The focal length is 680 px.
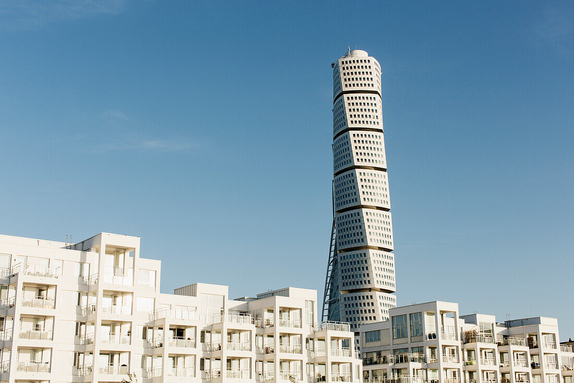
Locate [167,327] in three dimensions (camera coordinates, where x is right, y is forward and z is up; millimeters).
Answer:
(-12824, 73375, -14591)

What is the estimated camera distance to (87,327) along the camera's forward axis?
231ft

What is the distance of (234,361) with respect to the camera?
260ft

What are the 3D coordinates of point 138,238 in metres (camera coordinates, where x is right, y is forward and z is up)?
(-16.27, 74.75, -5.15)

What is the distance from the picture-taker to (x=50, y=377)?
65.9m

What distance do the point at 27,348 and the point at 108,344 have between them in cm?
781

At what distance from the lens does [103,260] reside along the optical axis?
71.7 metres

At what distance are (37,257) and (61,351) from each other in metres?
10.0

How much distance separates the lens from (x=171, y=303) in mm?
78312

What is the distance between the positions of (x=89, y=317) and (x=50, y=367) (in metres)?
6.25

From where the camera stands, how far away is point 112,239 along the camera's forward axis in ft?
240

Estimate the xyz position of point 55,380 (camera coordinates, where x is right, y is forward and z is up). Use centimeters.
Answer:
(-2259, 6644, -1839)

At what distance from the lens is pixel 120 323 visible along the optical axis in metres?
72.2

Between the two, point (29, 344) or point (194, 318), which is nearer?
point (29, 344)

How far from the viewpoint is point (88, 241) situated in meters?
74.8

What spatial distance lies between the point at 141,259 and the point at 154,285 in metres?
3.39

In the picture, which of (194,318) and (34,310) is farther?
(194,318)

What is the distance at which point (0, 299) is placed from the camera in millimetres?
67188

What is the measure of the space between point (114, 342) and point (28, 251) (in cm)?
1289

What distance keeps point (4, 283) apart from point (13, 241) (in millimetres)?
4644
